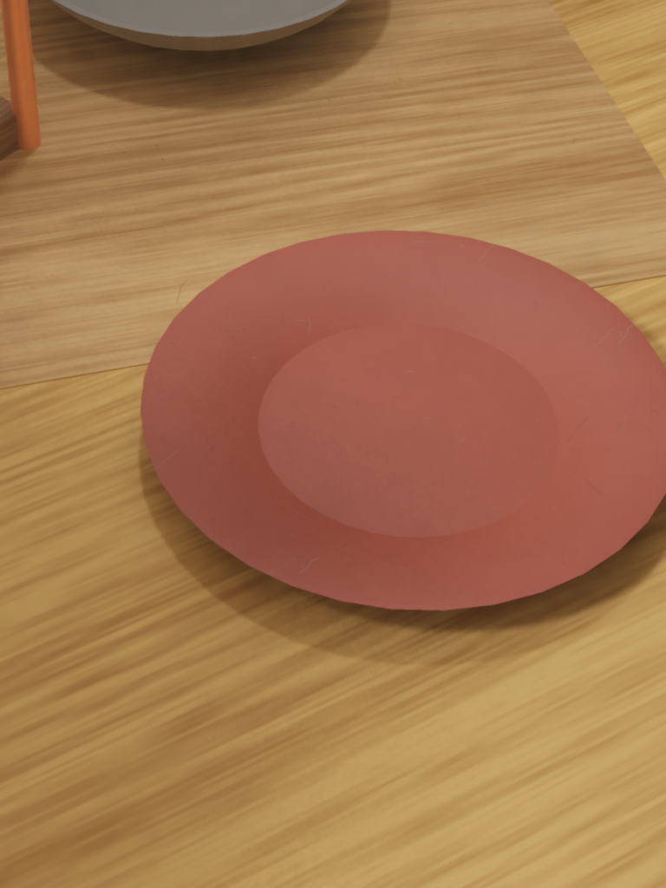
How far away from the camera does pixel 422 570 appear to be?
578 millimetres

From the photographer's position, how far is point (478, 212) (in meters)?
0.72

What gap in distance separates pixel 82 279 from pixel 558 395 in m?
0.18

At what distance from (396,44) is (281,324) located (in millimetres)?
191

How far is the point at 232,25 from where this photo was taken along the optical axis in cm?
79.3

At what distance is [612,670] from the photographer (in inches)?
22.39

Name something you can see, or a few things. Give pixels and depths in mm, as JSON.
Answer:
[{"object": "plate", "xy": [408, 420], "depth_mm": 633}]

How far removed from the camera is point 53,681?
559 mm

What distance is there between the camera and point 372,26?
803 mm

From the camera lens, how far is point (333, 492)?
0.61 meters

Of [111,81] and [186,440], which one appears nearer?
[186,440]

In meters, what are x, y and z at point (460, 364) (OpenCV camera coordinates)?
(0.044, -0.027, 0.653)

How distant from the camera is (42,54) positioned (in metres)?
0.78

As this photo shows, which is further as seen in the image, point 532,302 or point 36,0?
point 36,0

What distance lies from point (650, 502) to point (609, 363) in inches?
2.61

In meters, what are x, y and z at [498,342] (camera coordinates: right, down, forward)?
(0.057, -0.035, 0.660)

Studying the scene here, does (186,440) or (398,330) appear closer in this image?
(186,440)
